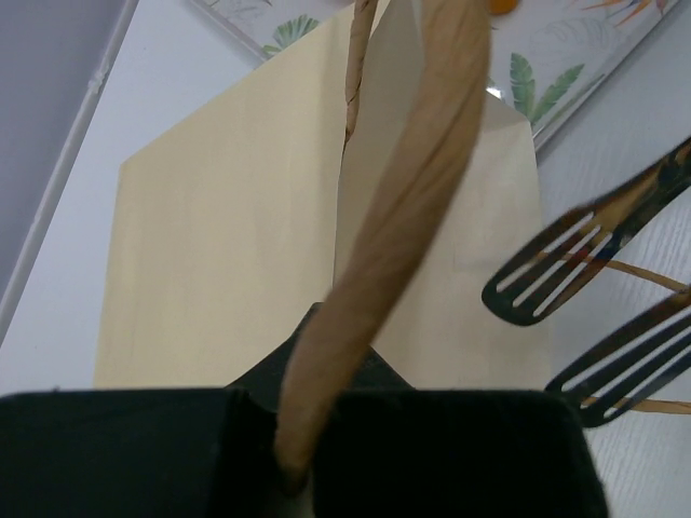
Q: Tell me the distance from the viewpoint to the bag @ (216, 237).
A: About 0.22 m
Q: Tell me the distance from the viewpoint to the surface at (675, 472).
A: About 0.26 m
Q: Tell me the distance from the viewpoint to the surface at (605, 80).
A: About 0.31 m
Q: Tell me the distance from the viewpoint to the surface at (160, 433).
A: About 0.03 m
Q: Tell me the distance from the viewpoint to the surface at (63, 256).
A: About 0.46 m
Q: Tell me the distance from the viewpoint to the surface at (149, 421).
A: About 0.03 m
